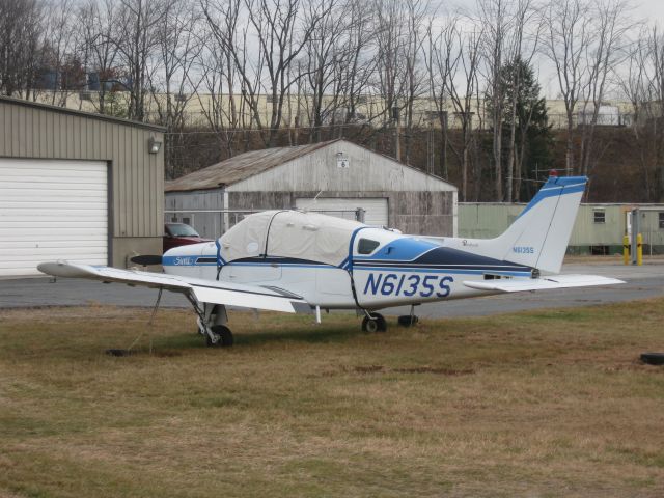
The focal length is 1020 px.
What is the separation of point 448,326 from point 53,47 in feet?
159

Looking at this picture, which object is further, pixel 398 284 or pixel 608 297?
pixel 608 297

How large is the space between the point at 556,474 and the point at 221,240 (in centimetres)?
917

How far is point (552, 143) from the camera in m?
68.8

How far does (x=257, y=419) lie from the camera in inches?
363

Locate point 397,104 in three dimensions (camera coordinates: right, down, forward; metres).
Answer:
(4.07, -8.95, 63.31)

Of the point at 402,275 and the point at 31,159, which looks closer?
the point at 402,275

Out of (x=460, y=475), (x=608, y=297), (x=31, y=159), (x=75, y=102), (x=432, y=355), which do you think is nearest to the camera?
(x=460, y=475)

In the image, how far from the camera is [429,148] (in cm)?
6594

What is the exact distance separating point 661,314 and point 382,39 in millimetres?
45023

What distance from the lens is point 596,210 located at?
48.2 meters

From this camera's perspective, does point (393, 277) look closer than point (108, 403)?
No

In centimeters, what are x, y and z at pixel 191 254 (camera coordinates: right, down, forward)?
(-216, 9, 1573)

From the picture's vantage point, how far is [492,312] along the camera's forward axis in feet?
62.9

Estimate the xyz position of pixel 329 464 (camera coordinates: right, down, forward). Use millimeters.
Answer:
(-19, 1579, 7512)

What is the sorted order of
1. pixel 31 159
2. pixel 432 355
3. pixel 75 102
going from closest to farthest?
pixel 432 355, pixel 31 159, pixel 75 102

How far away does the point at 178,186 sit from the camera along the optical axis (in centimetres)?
4106

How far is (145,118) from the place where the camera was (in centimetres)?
6059

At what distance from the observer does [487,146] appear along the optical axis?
70.1m

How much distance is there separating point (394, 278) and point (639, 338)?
3795 millimetres

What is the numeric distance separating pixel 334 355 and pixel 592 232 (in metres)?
36.8

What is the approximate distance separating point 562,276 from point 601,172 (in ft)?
210

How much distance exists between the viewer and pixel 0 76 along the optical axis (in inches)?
2226
